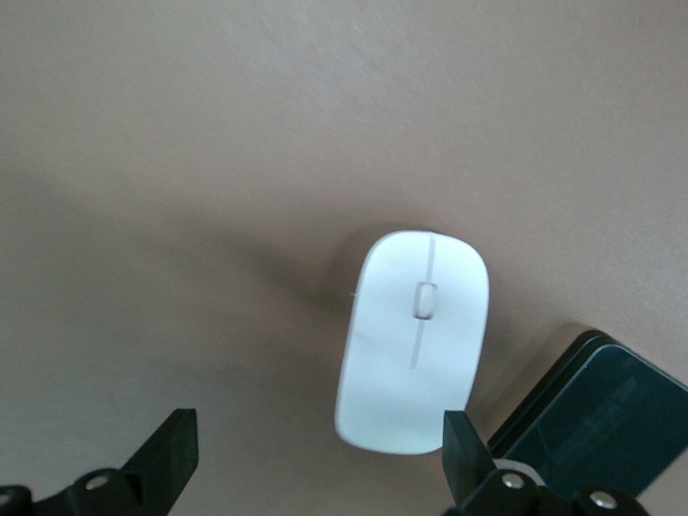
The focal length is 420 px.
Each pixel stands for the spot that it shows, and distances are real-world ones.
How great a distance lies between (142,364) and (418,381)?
135mm

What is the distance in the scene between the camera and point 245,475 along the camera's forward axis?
223 mm

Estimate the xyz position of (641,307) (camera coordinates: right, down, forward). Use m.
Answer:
(0.140, 0.022, 0.197)

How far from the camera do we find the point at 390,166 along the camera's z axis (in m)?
0.18

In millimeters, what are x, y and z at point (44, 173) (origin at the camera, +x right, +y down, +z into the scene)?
(-132, -39, 180)

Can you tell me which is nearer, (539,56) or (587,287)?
(539,56)

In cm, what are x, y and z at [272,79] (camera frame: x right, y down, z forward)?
(-3.1, -7.5, 17.0)

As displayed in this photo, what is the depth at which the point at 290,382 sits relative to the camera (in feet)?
0.68

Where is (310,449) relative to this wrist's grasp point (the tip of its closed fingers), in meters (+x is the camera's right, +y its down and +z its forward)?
(-0.009, 0.037, 0.055)

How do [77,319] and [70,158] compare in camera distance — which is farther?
[77,319]

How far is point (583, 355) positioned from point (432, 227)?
93 millimetres

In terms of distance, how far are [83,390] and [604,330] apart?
261 mm

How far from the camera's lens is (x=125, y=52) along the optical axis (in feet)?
0.55

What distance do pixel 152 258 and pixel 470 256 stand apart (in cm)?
14.2

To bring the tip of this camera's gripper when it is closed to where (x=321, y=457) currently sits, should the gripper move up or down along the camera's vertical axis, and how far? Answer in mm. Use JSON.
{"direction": "down", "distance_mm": 41}

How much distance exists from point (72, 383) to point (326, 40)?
203 mm

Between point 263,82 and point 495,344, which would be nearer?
point 263,82

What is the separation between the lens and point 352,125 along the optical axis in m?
0.17

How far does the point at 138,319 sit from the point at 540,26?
21.8 centimetres

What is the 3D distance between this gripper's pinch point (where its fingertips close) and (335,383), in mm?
44

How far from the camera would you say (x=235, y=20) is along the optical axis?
0.539 feet

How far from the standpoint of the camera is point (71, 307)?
0.647 feet

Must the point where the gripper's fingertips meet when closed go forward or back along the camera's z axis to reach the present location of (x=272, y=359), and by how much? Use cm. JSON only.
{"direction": "forward", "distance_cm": 4.0}

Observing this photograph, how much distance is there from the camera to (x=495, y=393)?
210 millimetres

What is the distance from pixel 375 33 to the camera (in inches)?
6.51
